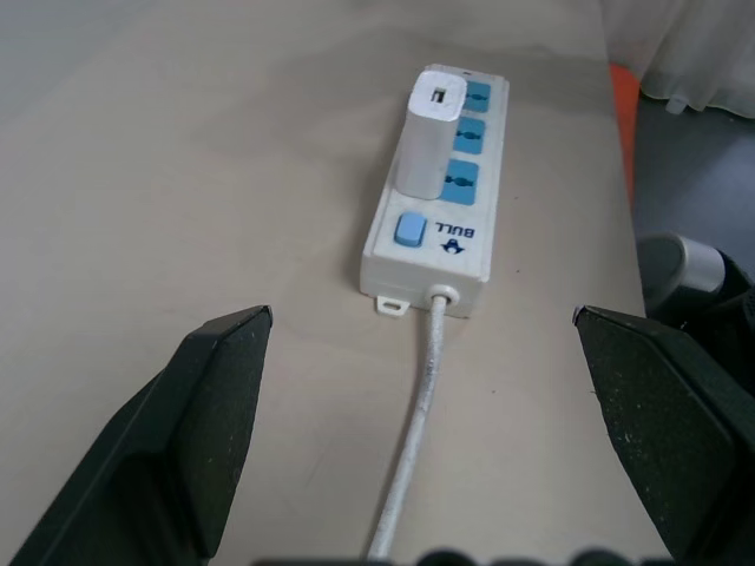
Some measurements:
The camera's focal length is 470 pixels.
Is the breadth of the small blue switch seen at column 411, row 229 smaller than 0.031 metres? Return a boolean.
True

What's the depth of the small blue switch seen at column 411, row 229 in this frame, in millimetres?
208 millimetres.

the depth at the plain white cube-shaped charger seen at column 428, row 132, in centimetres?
19.6 centimetres.

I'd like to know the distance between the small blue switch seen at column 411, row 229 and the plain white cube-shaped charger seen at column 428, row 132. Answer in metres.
0.042 metres.

